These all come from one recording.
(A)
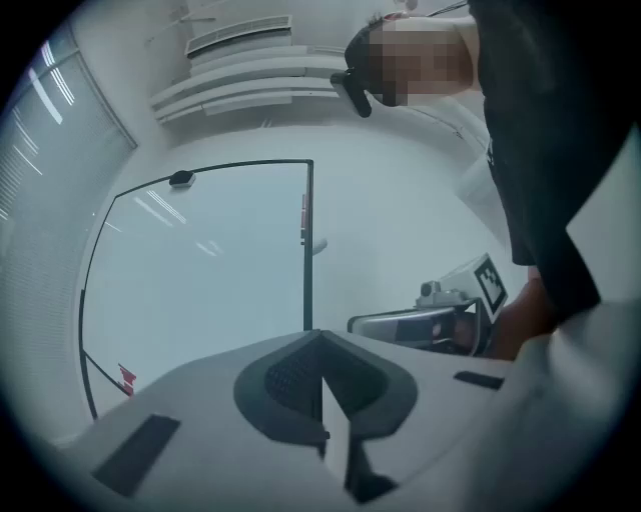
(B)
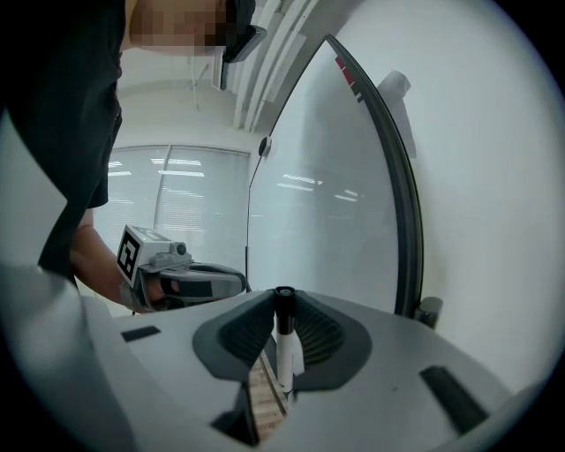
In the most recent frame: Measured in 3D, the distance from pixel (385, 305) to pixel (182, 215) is one hundred sixty-four centimetres.
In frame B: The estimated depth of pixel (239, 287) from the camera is fourteen centimetres.
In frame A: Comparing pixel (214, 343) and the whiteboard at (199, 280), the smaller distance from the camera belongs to pixel (214, 343).
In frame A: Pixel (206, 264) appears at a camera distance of thirty-six centimetres.
